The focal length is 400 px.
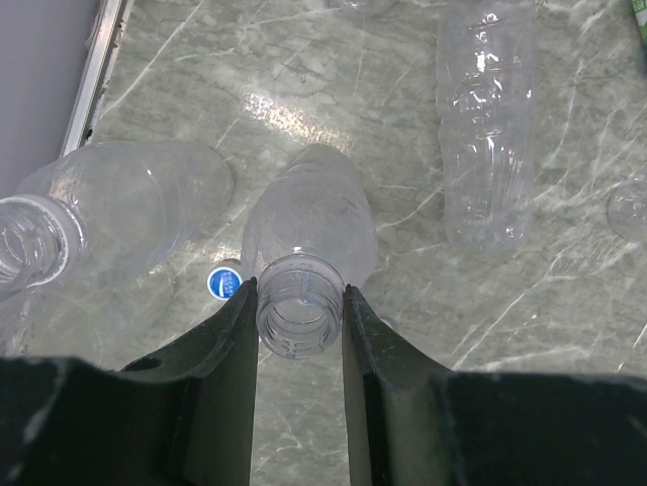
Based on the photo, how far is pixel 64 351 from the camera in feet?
1.151

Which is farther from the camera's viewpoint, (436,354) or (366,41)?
(436,354)

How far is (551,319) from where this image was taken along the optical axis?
1.153ft

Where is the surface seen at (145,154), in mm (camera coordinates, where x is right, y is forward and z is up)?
(-82, 182, 42)

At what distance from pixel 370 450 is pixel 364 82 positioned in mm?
289

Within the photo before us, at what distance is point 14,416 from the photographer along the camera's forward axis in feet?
0.105

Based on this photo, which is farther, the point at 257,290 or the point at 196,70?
the point at 196,70

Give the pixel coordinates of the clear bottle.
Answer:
(308, 232)

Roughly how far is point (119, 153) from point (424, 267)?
25.0cm

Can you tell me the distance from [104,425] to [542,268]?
367 millimetres

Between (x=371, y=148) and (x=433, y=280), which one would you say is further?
(x=433, y=280)

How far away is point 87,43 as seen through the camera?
332 millimetres

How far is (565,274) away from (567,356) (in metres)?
0.079

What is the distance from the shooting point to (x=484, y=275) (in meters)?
0.341

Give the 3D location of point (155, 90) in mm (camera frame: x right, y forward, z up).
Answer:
(-129, 305, 120)

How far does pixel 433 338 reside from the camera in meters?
0.353

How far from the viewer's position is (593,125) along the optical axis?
0.316 metres

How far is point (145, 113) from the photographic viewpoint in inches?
12.13
